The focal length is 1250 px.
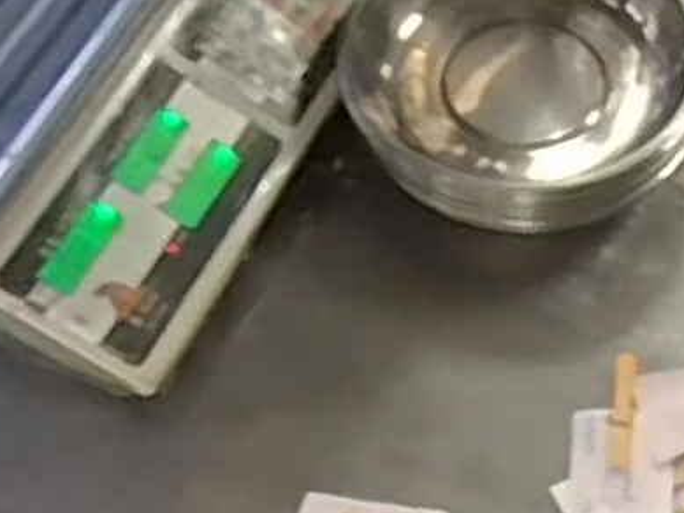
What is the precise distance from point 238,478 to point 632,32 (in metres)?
0.364

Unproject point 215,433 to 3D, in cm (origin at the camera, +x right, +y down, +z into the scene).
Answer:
(-6.9, 9.9, 70.7)

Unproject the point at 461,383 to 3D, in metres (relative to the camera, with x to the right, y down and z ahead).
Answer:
(0.067, 0.072, 0.700)

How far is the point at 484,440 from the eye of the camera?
0.678 metres

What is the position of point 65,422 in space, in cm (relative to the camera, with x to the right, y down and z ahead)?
(-15.0, 9.2, 71.5)

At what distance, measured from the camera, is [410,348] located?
0.719 meters

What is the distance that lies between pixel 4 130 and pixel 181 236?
105 mm

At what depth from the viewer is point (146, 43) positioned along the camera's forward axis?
73.9 cm

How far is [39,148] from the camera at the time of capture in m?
0.700

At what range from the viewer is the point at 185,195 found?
0.730 metres

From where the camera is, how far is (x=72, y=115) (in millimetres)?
716

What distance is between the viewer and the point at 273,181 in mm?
754

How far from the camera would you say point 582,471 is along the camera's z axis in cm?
65.8

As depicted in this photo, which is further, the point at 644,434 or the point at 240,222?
the point at 240,222

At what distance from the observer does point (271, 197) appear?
0.757 m

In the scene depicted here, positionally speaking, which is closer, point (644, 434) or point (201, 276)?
point (644, 434)

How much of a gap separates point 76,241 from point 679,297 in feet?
1.118

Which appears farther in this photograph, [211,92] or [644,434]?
[211,92]

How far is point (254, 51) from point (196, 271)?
143 millimetres

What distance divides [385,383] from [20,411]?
201 millimetres

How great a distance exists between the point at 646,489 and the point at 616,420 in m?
0.043
